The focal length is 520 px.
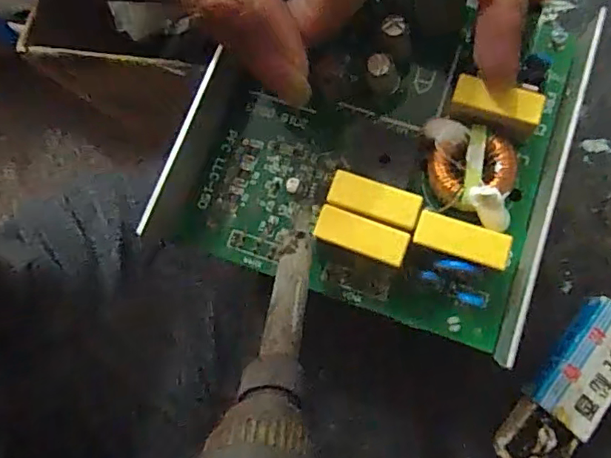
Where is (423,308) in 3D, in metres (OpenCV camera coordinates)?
(0.036, 0.024, 0.159)

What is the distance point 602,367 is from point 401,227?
0.101 meters

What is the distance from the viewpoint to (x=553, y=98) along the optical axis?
155 mm

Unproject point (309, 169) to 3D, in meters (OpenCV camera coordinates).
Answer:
(0.002, -0.020, 0.170)

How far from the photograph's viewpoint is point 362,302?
163 mm

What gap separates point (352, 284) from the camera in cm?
16.5

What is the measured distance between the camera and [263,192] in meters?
0.173

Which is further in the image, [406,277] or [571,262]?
[571,262]

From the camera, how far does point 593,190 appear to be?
20.7 cm

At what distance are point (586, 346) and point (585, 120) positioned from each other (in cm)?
9.7

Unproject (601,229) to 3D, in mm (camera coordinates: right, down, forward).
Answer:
(124, 1, 205)

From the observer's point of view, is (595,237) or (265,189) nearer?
(265,189)

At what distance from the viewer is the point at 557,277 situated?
0.207 metres

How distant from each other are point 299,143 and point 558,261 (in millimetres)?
120

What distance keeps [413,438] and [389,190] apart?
0.368ft

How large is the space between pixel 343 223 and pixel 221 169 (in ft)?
0.168

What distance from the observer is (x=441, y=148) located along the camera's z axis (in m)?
0.151

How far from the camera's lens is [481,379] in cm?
20.7

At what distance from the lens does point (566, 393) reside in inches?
7.20
